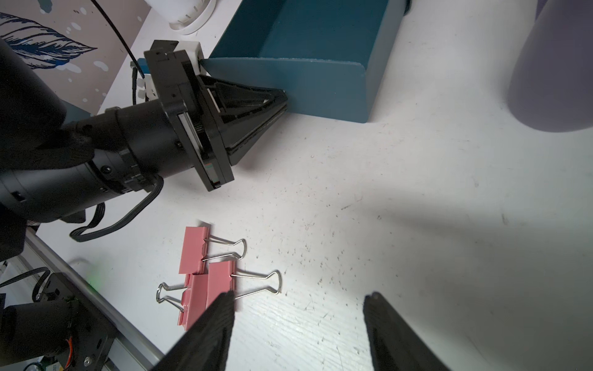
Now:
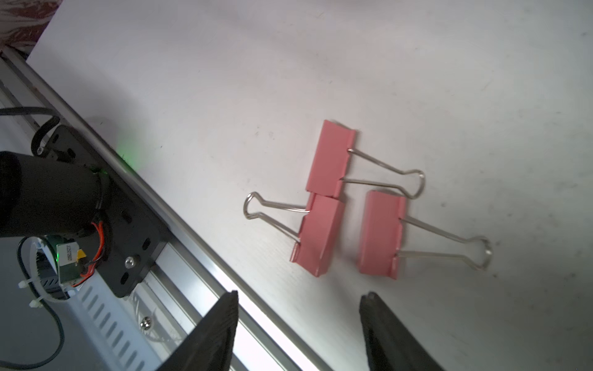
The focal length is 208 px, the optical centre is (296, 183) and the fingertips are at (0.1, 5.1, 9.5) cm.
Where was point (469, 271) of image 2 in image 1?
[272, 295]
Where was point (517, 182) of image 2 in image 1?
[289, 231]
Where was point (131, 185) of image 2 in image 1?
[94, 302]
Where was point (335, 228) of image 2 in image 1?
[200, 293]
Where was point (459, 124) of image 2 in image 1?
[259, 205]
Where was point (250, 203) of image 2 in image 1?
[160, 291]
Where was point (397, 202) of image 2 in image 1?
[227, 264]
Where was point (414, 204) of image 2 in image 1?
[243, 261]
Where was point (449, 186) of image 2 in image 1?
[258, 244]
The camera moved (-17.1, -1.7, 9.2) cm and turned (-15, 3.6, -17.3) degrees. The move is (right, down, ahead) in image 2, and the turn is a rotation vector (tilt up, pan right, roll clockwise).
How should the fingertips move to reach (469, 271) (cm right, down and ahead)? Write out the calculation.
In image 1: (272, 295)
Lens distortion: small
With the camera's turn undone = (272, 295) rotated by (15, -3.6, 17.3) degrees = (240, 221)
Shift in x = 240 - 469 = -229 px
Pixels from centre = 240 - 296 = -56 px
Depth = (focal length * move right - pixels from centre * move ahead) / shift = (208 * (-17.1) - (-56) * 9.2) / (-229) = (-3556.8 - (-515.2)) / (-229) = -3041.6 / (-229) = 13.3 cm
Right of the camera: about 11.0 cm
Down from the camera: about 5.2 cm
Offset = (right, down, depth) - fingertips = (11.0, 5.2, 13.3) - (0.1, 5.1, 9.5) = (10.9, 0.1, 3.8) cm
Between the fingers? no
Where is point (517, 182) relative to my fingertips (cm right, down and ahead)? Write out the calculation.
In image 1: (289, 231)
Lens distortion: small
With the camera's turn undone = (289, 231) rotated by (15, -3.6, 17.3) degrees = (271, 171)
Shift in x = 271 - 517 = -246 px
Pixels from centre = 271 - 296 = -25 px
Depth = (focal length * move right - pixels from centre * move ahead) / shift = (208 * (-17.1) - (-25) * 9.2) / (-246) = (-3556.8 - (-230)) / (-246) = -3326.8 / (-246) = 13.5 cm
Right of the camera = (x - centre x) * depth / focal length = (517 - 296) * 13.5 / 208 = 14.3 cm
Down from the camera = (y - centre y) * depth / focal length = (182 - 183) * 13.5 / 208 = -0.1 cm
Offset = (right, down, depth) - fingertips = (14.3, -0.1, 13.5) - (0.1, 5.1, 9.5) = (14.2, -5.2, 4.0) cm
Between the fingers? no
